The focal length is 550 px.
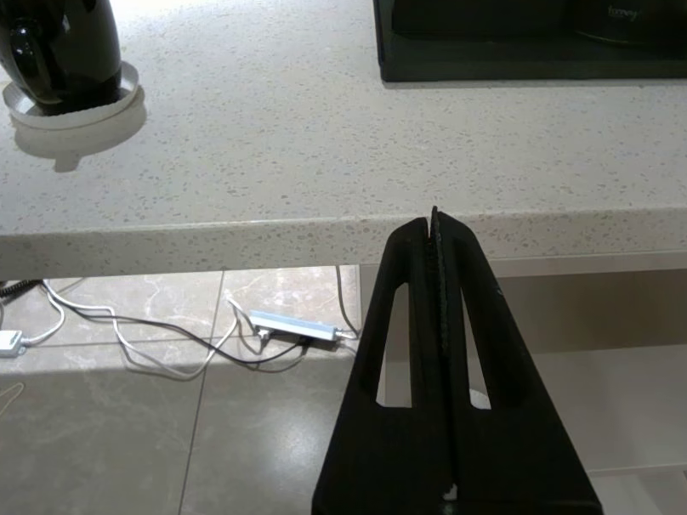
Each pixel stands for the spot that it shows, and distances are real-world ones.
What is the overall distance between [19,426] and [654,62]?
1.305 metres

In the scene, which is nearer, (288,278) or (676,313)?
(676,313)

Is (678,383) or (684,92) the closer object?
(684,92)

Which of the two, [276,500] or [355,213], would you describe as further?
[276,500]

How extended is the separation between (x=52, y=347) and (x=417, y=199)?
1230mm

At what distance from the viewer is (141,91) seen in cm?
46.2

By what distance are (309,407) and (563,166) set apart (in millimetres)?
917

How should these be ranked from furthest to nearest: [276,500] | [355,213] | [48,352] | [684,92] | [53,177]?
[48,352], [276,500], [684,92], [53,177], [355,213]

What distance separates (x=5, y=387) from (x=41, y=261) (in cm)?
110.7

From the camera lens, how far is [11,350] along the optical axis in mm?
1313

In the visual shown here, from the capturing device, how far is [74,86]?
394 millimetres

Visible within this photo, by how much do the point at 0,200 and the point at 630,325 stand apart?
26.85 inches

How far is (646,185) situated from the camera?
33.4cm

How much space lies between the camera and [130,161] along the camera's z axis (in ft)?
1.262

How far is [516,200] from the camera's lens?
0.329 m

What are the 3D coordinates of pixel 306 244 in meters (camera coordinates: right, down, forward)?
(-0.022, -0.008, 0.329)

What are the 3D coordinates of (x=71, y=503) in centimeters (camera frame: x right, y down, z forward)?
(-51.4, 46.8, 106.2)

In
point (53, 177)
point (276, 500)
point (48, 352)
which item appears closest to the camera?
point (53, 177)

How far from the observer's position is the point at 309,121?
0.412 m

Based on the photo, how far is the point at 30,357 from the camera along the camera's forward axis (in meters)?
1.290

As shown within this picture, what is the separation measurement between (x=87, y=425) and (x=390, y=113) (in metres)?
1.050

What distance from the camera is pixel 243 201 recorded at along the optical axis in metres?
0.342

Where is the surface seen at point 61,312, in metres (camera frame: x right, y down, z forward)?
(-0.685, 0.133, 1.369)
